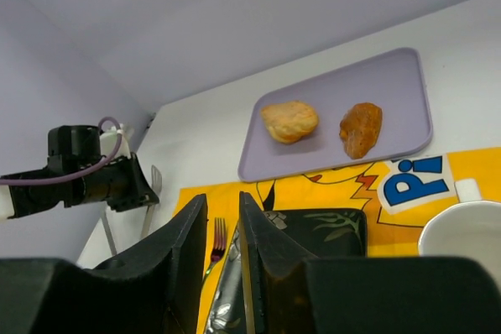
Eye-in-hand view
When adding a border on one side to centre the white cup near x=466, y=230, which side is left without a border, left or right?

left

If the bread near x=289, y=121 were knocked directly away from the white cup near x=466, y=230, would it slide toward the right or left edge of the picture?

left

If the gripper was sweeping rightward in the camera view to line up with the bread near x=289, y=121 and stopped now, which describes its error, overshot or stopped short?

stopped short

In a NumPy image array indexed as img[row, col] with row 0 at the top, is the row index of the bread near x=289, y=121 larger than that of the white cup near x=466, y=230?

no

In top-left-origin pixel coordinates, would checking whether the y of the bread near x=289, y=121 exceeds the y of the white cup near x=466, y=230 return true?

no

